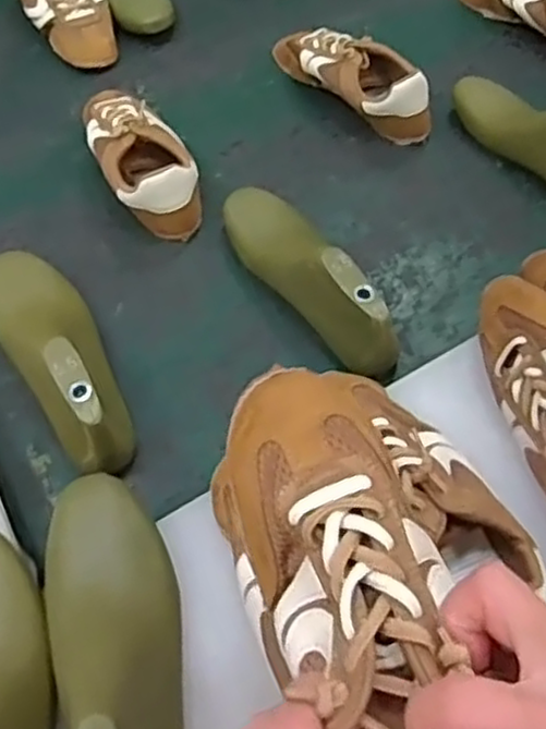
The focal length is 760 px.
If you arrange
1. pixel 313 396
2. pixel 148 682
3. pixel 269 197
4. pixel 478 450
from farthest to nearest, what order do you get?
pixel 269 197 → pixel 478 450 → pixel 148 682 → pixel 313 396

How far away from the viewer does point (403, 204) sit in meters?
0.744

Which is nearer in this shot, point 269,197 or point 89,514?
point 89,514

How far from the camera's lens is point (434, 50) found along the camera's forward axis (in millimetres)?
913

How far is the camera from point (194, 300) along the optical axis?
2.290ft

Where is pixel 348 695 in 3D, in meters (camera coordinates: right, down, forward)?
(0.026, 0.111, 0.283)

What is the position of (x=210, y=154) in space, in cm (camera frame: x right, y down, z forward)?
(-6.7, -22.6, 79.4)

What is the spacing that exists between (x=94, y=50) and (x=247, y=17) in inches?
8.18

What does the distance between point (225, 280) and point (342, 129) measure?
0.239 metres

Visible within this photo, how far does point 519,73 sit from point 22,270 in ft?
2.013

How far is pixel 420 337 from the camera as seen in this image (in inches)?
26.42

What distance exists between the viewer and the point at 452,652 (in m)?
0.284

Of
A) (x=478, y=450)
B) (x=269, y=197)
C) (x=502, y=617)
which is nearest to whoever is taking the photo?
(x=502, y=617)

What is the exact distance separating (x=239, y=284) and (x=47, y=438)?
8.21 inches

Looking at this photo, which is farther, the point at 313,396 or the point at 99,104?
the point at 99,104

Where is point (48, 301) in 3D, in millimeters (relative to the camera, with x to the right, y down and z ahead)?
(-194, -57, 662)

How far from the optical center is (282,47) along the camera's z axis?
84.9cm

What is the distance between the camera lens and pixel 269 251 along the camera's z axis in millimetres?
654

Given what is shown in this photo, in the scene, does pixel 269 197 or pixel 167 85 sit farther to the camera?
pixel 167 85

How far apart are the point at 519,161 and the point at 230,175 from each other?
297mm

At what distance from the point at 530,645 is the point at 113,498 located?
1.015 feet

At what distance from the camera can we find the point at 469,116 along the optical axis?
0.771 metres

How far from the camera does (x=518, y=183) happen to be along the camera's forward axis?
758mm
